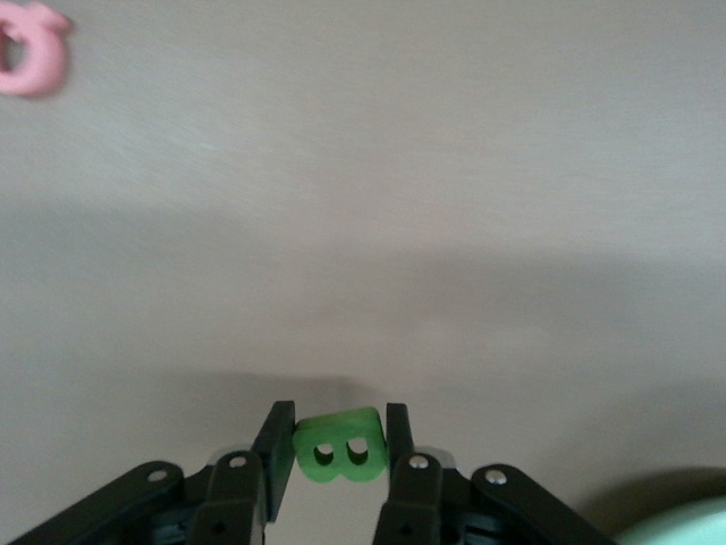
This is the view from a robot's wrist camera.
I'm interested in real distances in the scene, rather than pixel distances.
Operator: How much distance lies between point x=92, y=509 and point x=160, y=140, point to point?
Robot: About 13.6 cm
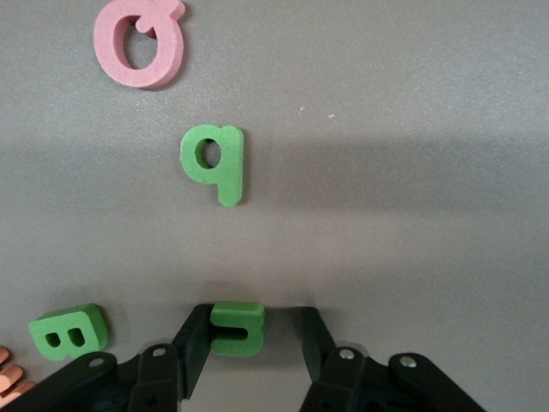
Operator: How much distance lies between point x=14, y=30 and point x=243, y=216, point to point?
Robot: About 11.9 cm
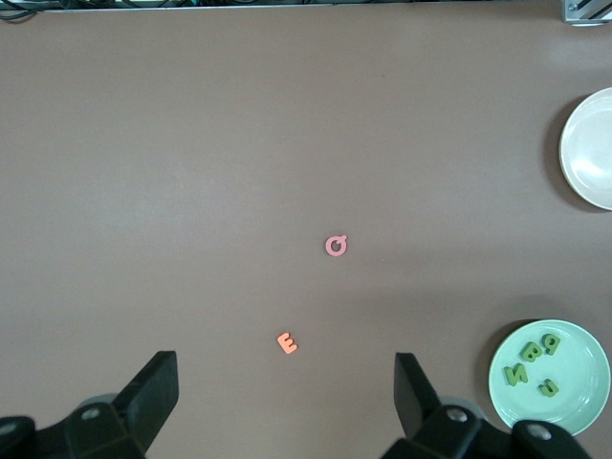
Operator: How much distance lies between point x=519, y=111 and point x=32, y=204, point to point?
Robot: About 81.4 cm
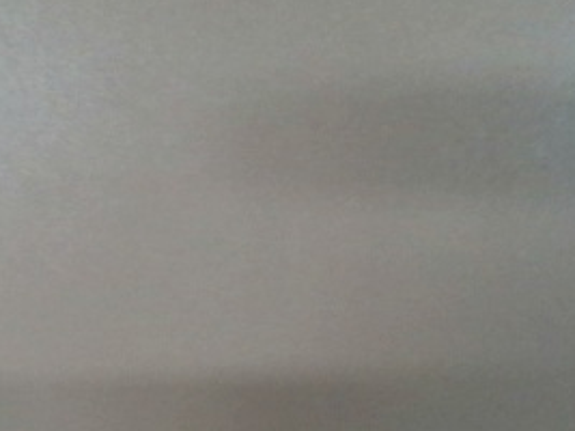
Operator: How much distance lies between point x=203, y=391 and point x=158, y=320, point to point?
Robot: About 2.8 cm
